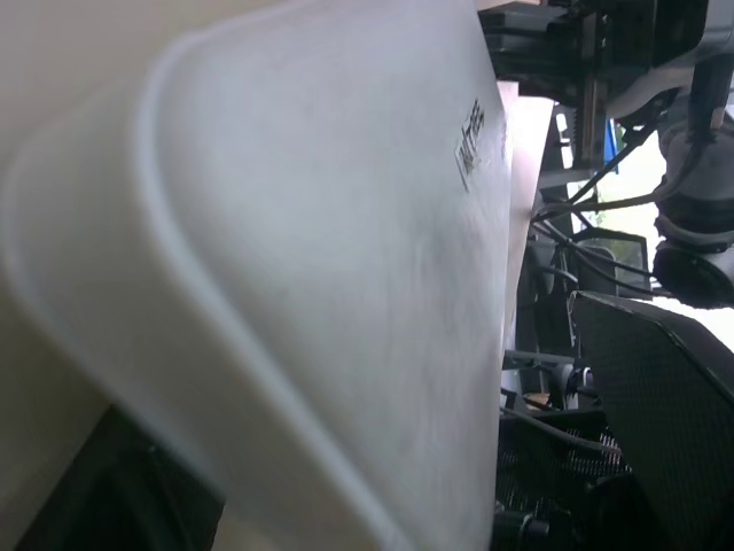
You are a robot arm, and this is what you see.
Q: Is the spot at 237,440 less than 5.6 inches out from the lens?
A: yes
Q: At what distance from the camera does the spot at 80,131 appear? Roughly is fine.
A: 3 inches
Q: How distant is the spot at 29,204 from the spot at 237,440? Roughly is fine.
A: 2 inches
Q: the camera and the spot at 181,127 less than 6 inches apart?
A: yes
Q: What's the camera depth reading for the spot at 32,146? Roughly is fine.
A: 3 inches
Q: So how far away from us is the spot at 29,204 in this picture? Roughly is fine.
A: 3 inches
